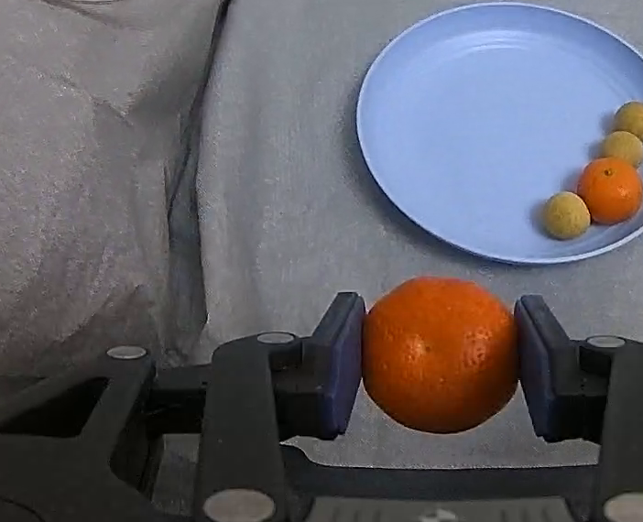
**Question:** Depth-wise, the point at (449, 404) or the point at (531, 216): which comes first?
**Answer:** the point at (449, 404)

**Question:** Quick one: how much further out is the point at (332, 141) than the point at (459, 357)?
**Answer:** 28.4cm

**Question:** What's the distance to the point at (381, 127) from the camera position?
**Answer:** 39.6cm

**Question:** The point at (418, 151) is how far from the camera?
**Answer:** 39.4cm

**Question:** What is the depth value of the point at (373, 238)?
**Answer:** 37.7cm

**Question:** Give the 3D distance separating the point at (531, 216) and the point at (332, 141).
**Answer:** 12.8cm

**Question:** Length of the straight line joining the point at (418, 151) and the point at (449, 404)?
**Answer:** 28.5cm

